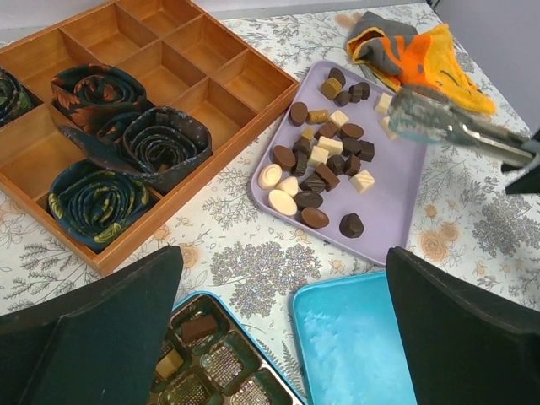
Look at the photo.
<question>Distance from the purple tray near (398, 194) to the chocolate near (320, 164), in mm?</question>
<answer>Approx. 129 mm.</answer>
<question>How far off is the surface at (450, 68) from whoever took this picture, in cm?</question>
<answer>Approx. 66.0 cm.</answer>
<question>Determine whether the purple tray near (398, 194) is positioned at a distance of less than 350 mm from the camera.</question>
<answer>Nope.</answer>
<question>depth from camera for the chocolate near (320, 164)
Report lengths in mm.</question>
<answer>Approx. 480 mm.</answer>
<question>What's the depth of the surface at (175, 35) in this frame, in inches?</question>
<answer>Approx. 19.7 in.</answer>
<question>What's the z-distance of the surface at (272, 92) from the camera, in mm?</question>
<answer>Approx. 533 mm.</answer>
